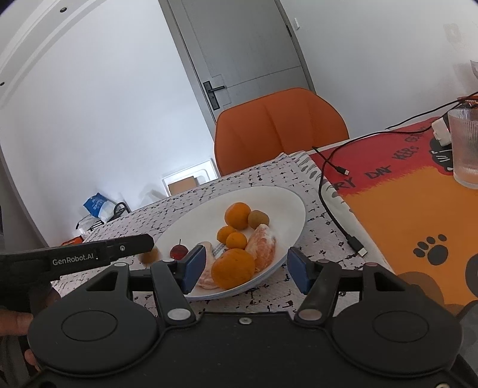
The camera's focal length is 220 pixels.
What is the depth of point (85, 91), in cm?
144.5
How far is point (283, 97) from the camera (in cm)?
77.7
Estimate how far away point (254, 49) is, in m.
1.413
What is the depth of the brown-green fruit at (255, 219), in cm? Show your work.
Actual size ≈ 2.7 cm
Endpoints: (248, 221), (268, 216)
Apparent size = √((268 - 248)² + (221 - 216)²) = 21 px
Depth = focal length × actual size / apparent size = 220 × 2.7 / 21 = 28.3 cm
